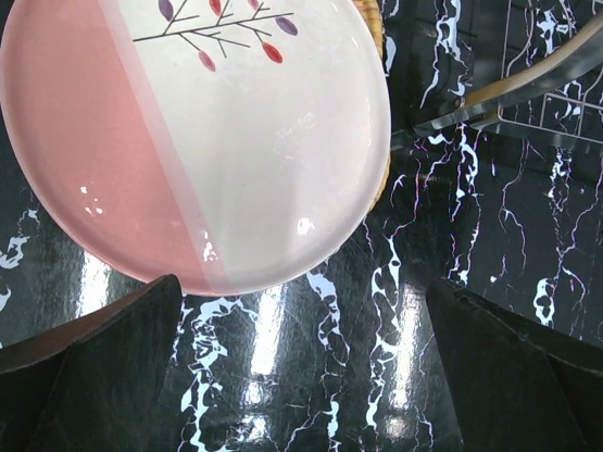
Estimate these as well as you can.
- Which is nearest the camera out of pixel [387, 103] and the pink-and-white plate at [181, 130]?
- The pink-and-white plate at [181, 130].
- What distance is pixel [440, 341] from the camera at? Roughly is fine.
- ~14 cm.
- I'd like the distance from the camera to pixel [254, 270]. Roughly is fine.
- ~25 cm.
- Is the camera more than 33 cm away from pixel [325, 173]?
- No.
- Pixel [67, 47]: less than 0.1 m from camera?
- No.
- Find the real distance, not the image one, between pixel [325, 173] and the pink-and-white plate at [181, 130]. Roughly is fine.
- ~8 cm.
